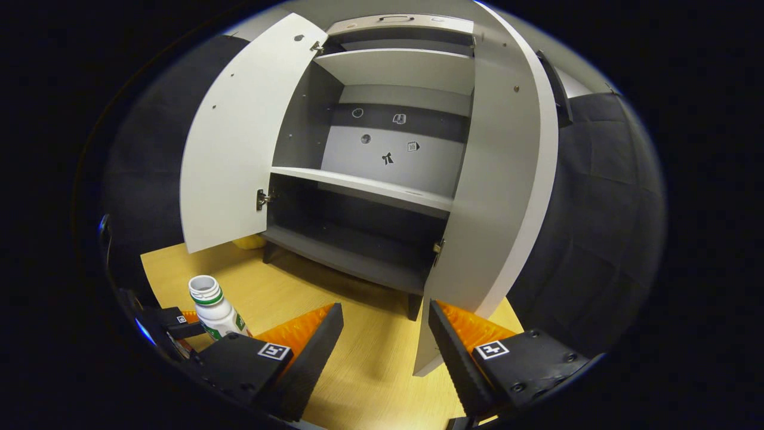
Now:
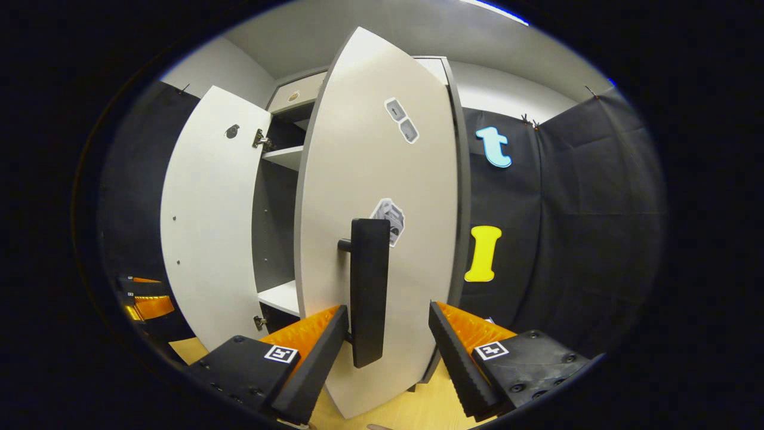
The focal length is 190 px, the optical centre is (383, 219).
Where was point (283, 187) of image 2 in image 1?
[321, 87]
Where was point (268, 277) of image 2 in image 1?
[286, 157]
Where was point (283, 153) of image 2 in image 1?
[335, 55]
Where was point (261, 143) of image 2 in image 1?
[317, 49]
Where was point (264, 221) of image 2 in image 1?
[300, 105]
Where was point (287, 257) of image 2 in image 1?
[310, 146]
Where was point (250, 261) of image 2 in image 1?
[277, 132]
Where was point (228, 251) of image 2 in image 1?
[262, 115]
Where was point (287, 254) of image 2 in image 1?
[310, 143]
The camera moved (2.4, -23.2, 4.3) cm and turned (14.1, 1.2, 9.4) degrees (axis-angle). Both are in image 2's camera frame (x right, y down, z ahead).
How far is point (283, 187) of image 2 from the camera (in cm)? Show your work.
In image 1: (321, 87)
Lens distortion: too large to triangulate
Depth ≈ 53.4 cm
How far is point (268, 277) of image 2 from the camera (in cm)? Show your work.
In image 1: (286, 157)
Lens distortion: too large to triangulate
Depth ≈ 46.6 cm
